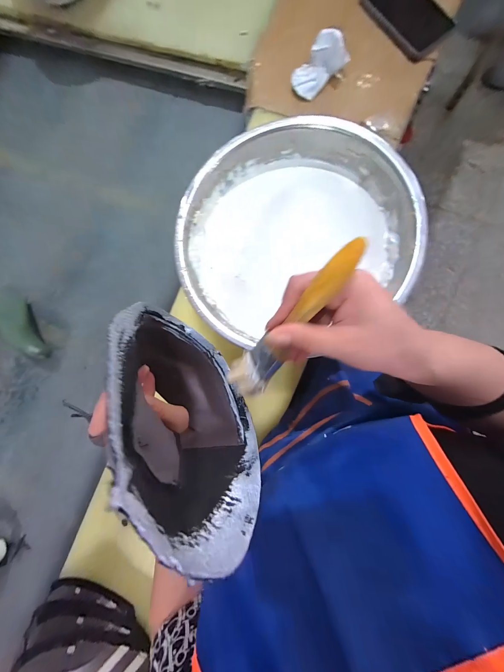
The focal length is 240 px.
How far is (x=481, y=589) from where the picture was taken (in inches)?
5.00

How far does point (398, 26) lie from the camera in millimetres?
424

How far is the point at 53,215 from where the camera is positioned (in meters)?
0.561

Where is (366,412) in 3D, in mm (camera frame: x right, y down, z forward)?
(163, 109, 342)

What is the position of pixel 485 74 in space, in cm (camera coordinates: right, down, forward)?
(112.0, -125.1, 114.9)

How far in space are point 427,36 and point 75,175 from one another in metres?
0.738

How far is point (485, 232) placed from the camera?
3.792ft

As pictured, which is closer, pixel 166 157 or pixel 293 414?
pixel 293 414

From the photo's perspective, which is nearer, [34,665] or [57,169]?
[34,665]

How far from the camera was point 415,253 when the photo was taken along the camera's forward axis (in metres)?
0.317

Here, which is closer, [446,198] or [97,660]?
[97,660]

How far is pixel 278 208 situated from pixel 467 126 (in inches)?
64.17

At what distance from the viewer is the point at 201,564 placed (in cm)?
8.6

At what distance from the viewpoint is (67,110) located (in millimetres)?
568

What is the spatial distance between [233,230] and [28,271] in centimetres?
52.1

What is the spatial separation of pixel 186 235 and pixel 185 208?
0.038 metres

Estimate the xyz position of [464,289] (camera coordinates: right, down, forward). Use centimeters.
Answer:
(98.4, -21.6, 110.8)

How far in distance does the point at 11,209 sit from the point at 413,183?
0.841 metres

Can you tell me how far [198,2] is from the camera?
1.574 feet

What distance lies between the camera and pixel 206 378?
11.18 inches

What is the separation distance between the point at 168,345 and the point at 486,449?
0.333 metres

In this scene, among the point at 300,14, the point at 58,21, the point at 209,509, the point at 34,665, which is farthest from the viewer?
the point at 58,21

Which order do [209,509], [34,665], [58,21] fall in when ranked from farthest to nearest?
[58,21]
[34,665]
[209,509]
